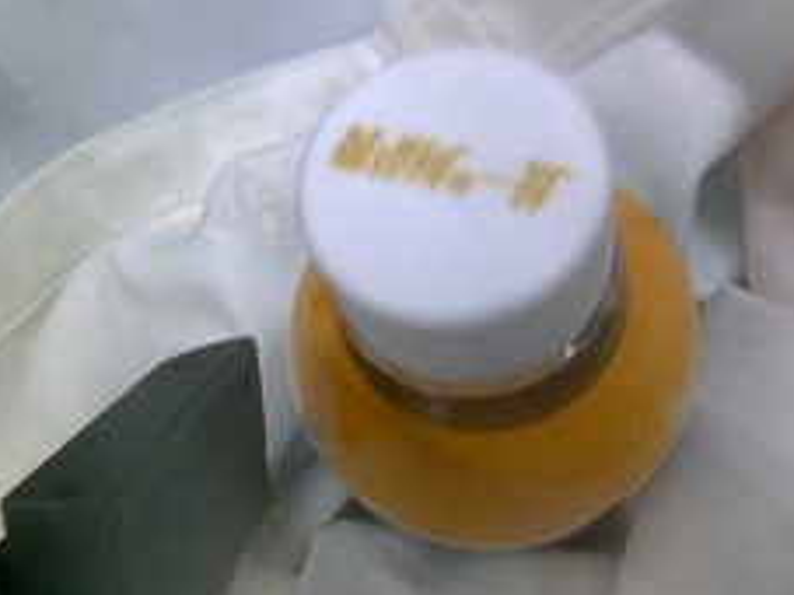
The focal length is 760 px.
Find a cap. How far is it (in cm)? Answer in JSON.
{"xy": [456, 201], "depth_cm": 6.7}
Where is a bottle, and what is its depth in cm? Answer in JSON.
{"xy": [491, 330], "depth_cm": 6.7}
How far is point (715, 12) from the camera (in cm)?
16.2
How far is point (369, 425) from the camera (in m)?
0.097
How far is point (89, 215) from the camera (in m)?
0.192
